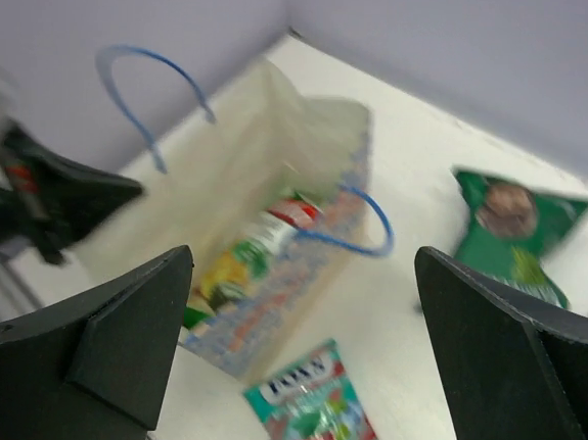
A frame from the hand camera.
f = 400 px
Taken left-right from the claw, the bag at pixel [274, 140] is located 1.7 inches left.
Looking down the gripper's axis, the fingertips are behind the bag at pixel [274, 140] by 13.7 inches.
